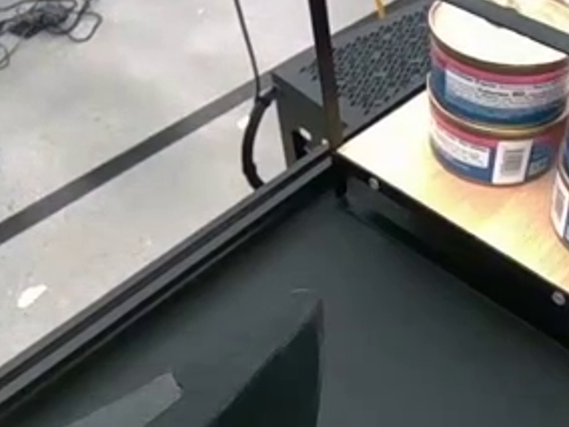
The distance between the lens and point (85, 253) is 62.5in.
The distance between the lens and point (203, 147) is 71.1in.
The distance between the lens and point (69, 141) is 74.7in.
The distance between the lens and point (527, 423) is 12.1in.
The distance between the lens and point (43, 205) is 67.8in.
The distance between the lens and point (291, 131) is 43.6in.
